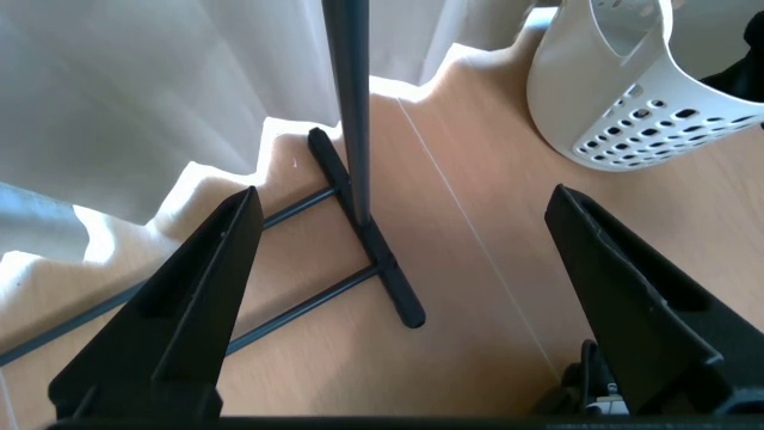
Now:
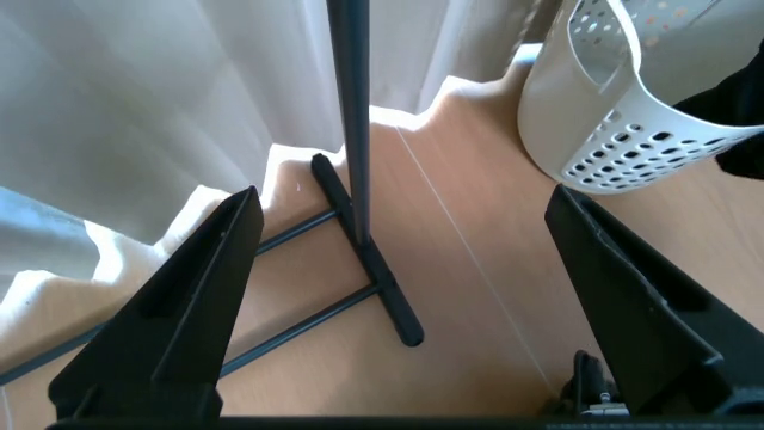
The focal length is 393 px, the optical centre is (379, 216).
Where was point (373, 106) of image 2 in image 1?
[373, 78]
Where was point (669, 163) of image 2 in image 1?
[689, 140]
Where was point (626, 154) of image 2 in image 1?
[643, 132]
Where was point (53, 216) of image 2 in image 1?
[36, 198]
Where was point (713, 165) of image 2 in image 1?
[734, 141]
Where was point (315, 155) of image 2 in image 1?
[312, 130]
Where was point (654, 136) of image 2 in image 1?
[678, 113]
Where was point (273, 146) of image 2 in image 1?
[267, 119]
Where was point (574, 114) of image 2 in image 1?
[590, 87]
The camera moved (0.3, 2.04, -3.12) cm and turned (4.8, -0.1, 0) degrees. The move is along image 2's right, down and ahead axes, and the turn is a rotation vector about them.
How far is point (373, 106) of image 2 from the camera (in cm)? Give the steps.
Same point in image 1: (373, 78)
Lens distortion: small
Without the rotation = (373, 78) rotated by (-4.8, 0.1, 0) degrees = (374, 114)
Disparity in y = 114 - 106 = 8 px, too small to triangulate
Estimated depth: about 82.8 cm
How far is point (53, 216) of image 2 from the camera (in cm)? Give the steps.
Same point in image 1: (36, 198)
Lens distortion: small
Without the rotation = (36, 198) rotated by (-4.8, 0.1, 0) degrees = (37, 231)
Disparity in x = 37 - 53 = -16 px
Pixels from centre = 37 - 379 = -342 px
Depth = (focal length * move right - pixels from centre * move ahead) / disparity = (393 * 0.3 - (-342) * (-3.12)) / (-16) = (117.9 - 1067.04) / (-16) = -949.14 / (-16) = 59.3 cm
